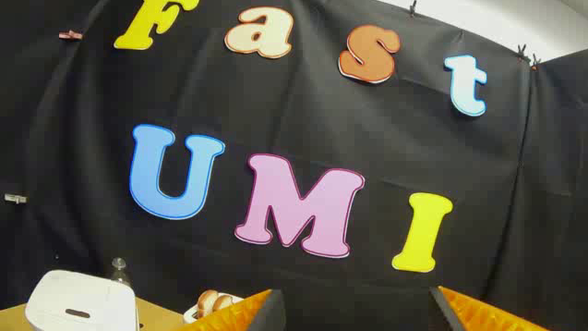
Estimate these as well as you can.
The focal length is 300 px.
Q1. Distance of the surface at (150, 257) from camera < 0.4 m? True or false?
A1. False.

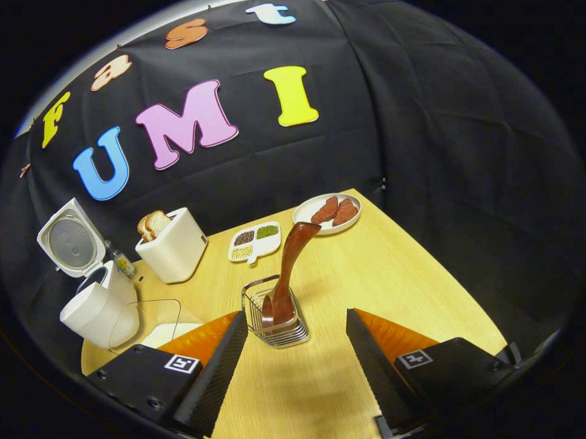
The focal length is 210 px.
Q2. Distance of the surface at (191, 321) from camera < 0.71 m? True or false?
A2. True.

